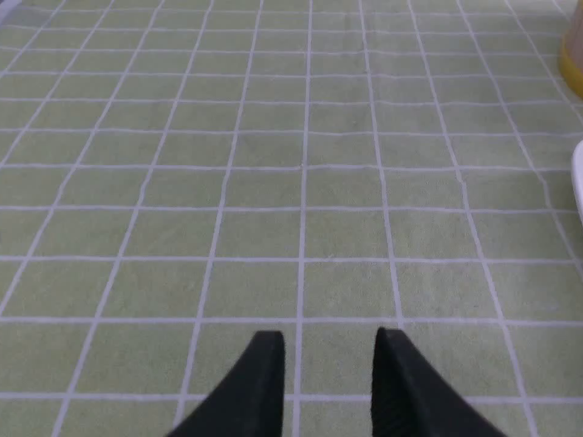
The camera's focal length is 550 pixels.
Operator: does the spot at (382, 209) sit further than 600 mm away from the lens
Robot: no
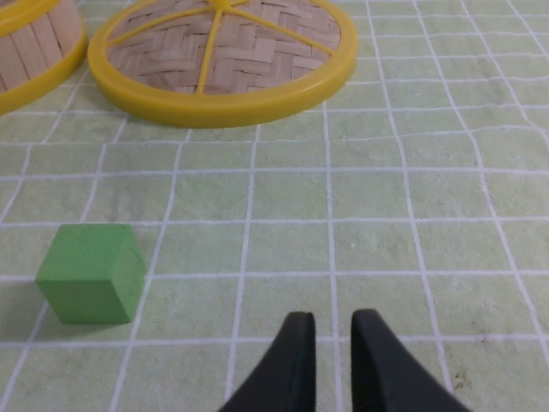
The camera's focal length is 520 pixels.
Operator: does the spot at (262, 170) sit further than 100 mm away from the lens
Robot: yes
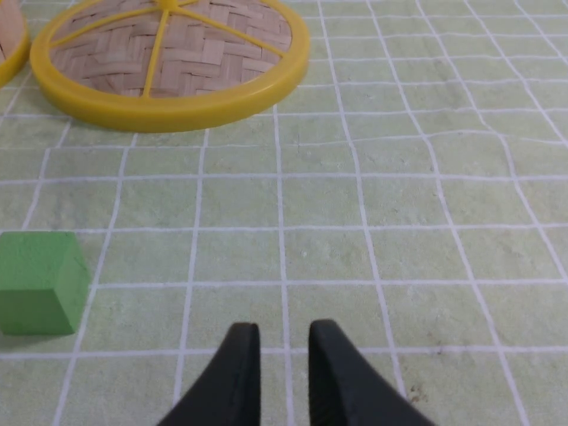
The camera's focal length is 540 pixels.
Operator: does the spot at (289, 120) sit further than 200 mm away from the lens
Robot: yes
